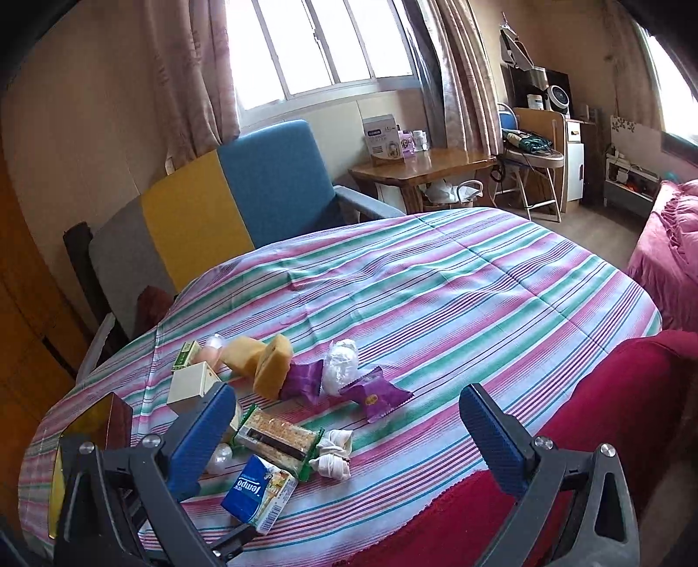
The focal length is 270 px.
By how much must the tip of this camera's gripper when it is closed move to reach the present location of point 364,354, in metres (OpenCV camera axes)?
(0.022, 0.031, 0.227)

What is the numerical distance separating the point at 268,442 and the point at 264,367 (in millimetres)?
90

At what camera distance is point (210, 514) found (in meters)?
0.206

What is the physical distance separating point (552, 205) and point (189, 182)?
2.152 meters

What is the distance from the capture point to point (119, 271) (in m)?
0.845

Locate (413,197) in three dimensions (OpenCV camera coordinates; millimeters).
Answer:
(243, -391, 906)

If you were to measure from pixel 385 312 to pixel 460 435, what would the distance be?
222 mm

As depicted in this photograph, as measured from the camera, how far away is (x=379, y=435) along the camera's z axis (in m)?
0.259

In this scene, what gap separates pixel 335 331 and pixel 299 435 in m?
0.180

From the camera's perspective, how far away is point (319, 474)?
0.238 metres

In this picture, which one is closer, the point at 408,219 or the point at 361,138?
the point at 408,219

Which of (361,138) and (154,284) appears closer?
(154,284)

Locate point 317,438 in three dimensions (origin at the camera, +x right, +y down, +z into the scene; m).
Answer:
(-0.031, 0.142, 0.258)

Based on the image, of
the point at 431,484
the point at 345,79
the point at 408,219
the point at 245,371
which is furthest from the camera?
the point at 345,79

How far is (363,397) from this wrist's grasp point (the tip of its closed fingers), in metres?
0.153

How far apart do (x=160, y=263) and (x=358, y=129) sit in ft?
3.800

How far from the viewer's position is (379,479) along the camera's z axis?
0.218m

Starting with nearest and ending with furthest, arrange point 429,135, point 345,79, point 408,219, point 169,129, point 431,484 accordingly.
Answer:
point 431,484
point 408,219
point 169,129
point 345,79
point 429,135

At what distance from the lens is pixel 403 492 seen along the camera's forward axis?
201 mm

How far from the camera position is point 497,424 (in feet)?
0.247

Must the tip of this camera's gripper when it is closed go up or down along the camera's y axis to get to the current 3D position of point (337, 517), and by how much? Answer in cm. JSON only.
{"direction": "down", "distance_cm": 16.5}

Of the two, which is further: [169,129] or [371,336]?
[169,129]

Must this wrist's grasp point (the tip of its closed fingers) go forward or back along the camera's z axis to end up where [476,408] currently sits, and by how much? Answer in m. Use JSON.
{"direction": "back", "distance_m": 0.039}

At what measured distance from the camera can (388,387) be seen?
0.272 meters

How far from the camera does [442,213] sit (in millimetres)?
620

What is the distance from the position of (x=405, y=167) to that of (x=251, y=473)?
1131 millimetres

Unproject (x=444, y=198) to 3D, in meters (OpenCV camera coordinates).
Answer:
(0.392, -0.428, 0.969)
